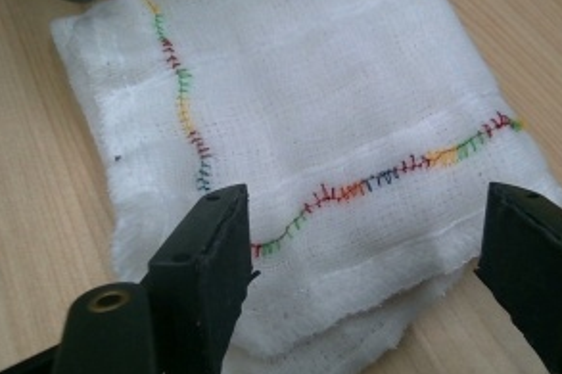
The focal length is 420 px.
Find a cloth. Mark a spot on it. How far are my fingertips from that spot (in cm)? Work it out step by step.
Where the fingertips would meet: at (364, 206), depth ≈ 11.2 cm
Cloth: at (284, 75), depth ≈ 13.0 cm
Ahead = object depth - fingertip depth = 13.0 - 11.2 = 1.8 cm
Right of the fingertips ≈ -2.3 cm
Down from the fingertips ≈ -4.0 cm
Distance = sqrt(ahead^2 + right^2 + down^2) = sqrt(1.8^2 + (-2.3)^2 + (-4.0)^2) = 5.0 cm
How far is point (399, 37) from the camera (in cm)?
13.1
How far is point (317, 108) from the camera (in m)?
0.13
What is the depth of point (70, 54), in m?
0.14
